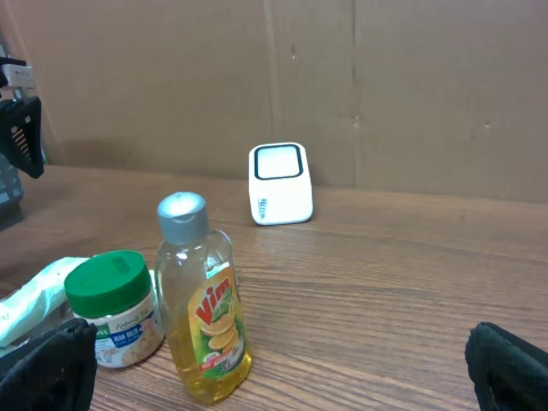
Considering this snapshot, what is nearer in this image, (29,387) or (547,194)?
(29,387)

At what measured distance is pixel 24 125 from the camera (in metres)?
0.37

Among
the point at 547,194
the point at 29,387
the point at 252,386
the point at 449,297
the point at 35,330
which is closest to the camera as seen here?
the point at 29,387

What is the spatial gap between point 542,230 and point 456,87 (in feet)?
0.73

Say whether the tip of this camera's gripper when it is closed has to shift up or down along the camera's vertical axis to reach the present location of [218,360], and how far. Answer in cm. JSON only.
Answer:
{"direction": "down", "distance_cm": 8.2}

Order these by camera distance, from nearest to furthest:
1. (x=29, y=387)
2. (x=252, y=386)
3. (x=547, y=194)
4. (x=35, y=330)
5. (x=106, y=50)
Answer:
1. (x=29, y=387)
2. (x=252, y=386)
3. (x=35, y=330)
4. (x=547, y=194)
5. (x=106, y=50)

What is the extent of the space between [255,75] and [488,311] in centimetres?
49.2

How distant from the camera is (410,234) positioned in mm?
485

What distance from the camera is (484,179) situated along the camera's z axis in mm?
540

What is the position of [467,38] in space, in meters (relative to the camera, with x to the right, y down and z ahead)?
(0.258, -0.223, 0.477)

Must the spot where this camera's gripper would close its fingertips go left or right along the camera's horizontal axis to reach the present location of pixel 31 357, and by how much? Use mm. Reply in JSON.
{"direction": "left", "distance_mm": 52}

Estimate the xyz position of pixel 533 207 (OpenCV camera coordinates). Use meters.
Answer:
(0.377, 0.003, 0.516)

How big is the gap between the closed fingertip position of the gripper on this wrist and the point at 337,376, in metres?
0.24

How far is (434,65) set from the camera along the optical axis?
50.8 centimetres

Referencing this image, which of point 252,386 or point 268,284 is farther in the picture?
point 268,284

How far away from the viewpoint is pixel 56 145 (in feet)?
3.09

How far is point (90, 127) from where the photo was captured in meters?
0.86

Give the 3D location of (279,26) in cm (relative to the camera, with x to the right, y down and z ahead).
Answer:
(0.8, -28.1, 57.9)

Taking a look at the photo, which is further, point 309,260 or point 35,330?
point 309,260

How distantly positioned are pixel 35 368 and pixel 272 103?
604mm

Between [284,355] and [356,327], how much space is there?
0.07 metres

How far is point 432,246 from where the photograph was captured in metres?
0.46

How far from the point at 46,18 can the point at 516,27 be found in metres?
0.86

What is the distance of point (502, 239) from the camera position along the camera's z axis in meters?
0.45

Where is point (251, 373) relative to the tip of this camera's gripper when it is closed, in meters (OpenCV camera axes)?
(-0.023, 0.108, 0.218)

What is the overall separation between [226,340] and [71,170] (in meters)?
0.78

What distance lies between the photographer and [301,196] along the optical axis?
0.53 metres
